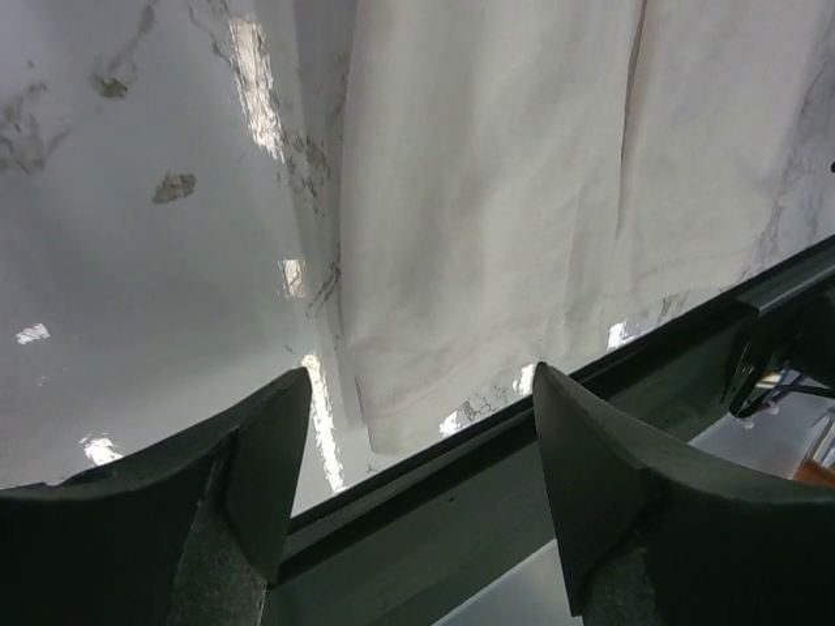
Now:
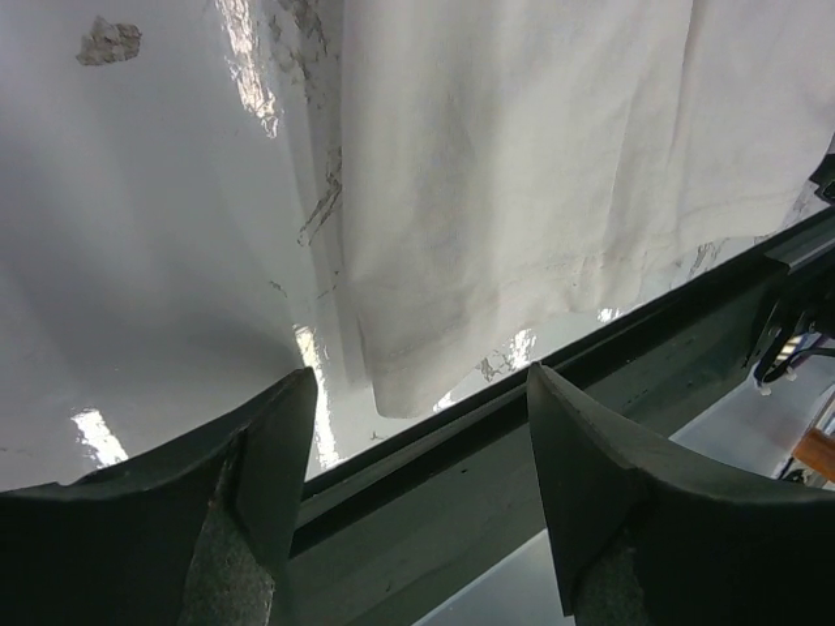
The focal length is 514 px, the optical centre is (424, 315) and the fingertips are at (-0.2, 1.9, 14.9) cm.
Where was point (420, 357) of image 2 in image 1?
[407, 403]
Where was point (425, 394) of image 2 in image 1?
[413, 434]
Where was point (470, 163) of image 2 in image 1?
[445, 251]
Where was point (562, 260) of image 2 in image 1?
[529, 320]
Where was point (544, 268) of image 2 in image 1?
[514, 327]
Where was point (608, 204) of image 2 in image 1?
[566, 274]
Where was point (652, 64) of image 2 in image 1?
[593, 168]
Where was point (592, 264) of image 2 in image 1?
[556, 322]
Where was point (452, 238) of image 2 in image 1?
[431, 308]
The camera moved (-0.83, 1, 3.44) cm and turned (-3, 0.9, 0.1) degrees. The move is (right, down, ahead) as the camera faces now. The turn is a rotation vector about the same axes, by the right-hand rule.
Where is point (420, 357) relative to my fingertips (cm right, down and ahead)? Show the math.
Match in image 1: (407, 403)
Lens distortion: small
Without the rotation = (407, 403) rotated by (3, -0.9, -0.1) degrees = (399, 376)
Parallax in x = 399 - 420 = -21 px
Pixels from centre = 399 - 424 = -25 px
Depth = (focal length * move right - pixels from centre * move ahead) / parallax = (514 * (-0.83) - (-25) * 3.44) / (-21) = (-426.62 - (-86)) / (-21) = -340.62 / (-21) = 16.2 cm
Right of the camera = (x - centre x) * depth / focal length = (420 - 424) * 16.2 / 514 = -0.1 cm
Down from the camera = (y - centre y) * depth / focal length = (357 - 315) * 16.2 / 514 = 1.3 cm
Offset = (right, down, depth) - fingertips = (-0.1, 1.3, 16.2) - (-0.2, 1.9, 14.9) = (0.1, -0.6, 1.3) cm
Between the fingers? maybe
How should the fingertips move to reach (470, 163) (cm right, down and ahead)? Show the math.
Match in image 1: (445, 251)
Lens distortion: small
Without the rotation = (445, 251) rotated by (3, -0.9, -0.1) degrees = (437, 223)
Parallax in y = 223 - 163 = 60 px
Pixels from centre = 223 - 315 = -92 px
Depth = (focal length * move down - pixels from centre * move ahead) / parallax = (514 * 1 - (-92) * 3.44) / 60 = (514 - (-316.48)) / 60 = 830.48 / 60 = 13.8 cm
Right of the camera = (x - centre x) * depth / focal length = (470 - 424) * 13.8 / 514 = 1.2 cm
Down from the camera = (y - centre y) * depth / focal length = (163 - 315) * 13.8 / 514 = -4.1 cm
Offset = (right, down, depth) - fingertips = (1.2, -4.1, 13.8) - (-0.2, 1.9, 14.9) = (1.4, -6.0, -1.1) cm
Between the fingers? no
